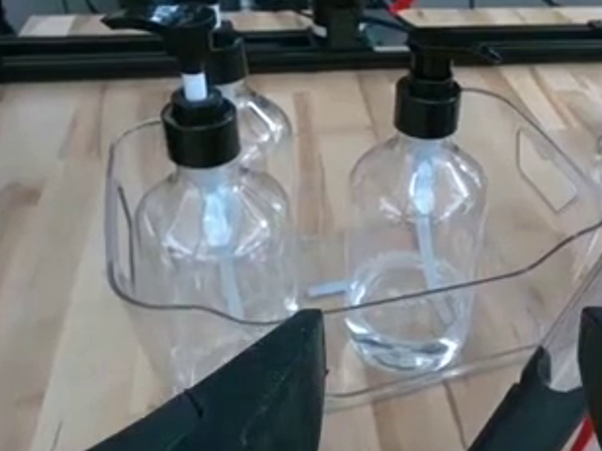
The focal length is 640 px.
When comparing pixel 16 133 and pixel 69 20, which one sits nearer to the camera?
pixel 16 133

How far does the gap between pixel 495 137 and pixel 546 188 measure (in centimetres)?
9.0

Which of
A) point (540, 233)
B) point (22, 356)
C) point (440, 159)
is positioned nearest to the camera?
point (440, 159)

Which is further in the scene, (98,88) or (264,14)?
(264,14)

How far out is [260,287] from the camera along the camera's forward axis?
1.003ft

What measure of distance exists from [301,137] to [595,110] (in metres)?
0.305

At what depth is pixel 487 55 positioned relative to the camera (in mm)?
708

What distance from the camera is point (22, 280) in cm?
45.7

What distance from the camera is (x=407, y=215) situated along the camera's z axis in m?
0.303

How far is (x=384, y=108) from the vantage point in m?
0.637

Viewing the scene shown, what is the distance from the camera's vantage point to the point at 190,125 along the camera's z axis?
0.871 ft

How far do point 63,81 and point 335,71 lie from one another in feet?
0.911

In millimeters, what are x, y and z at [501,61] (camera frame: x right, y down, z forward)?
(231, -190, 711)

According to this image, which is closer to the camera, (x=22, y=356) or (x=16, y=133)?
(x=22, y=356)

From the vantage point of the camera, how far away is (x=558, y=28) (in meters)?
0.760

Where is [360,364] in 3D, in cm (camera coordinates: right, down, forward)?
(3.7, 8.3, 38.1)

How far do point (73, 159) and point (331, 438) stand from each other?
357 millimetres

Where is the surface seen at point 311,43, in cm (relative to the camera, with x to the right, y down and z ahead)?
(1.5, -20.3, 72.4)

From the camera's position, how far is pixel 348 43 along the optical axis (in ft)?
2.323

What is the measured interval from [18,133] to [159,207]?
1.253ft

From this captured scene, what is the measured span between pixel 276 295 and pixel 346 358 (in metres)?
0.091

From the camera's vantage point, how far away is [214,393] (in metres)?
0.078

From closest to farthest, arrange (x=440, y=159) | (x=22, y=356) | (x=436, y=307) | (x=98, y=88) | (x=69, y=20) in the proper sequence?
(x=440, y=159) → (x=436, y=307) → (x=22, y=356) → (x=98, y=88) → (x=69, y=20)
